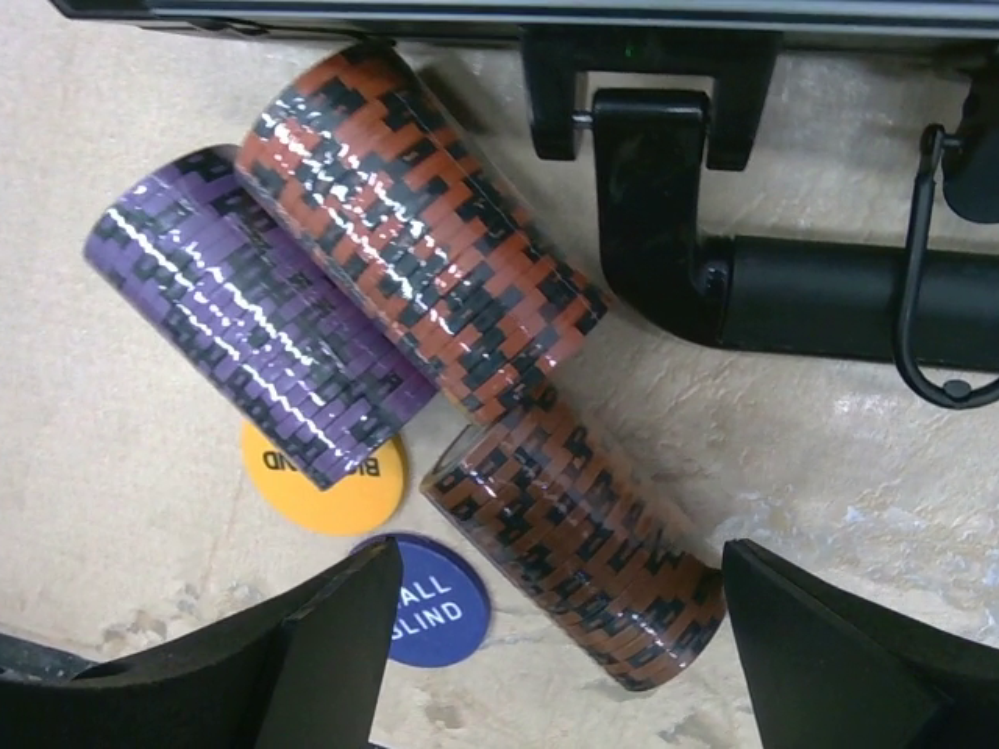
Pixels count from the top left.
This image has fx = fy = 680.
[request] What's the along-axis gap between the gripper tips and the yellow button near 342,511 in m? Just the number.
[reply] 0.034
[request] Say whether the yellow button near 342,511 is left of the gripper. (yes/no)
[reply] yes
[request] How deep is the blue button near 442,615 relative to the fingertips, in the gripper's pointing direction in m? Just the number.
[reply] 0.019
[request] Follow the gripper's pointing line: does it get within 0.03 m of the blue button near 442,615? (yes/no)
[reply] no
